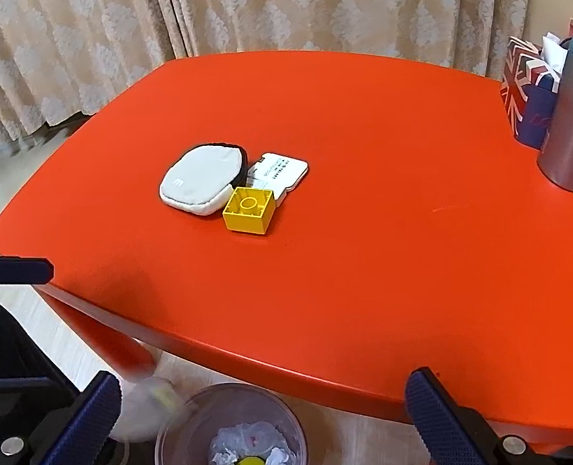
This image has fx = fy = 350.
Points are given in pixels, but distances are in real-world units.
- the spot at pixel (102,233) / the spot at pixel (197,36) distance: 44 inches
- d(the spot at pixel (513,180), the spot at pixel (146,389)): 28 inches
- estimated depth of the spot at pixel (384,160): 12 inches
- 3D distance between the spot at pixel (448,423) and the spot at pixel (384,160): 11 inches
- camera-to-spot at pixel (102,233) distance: 12 inches
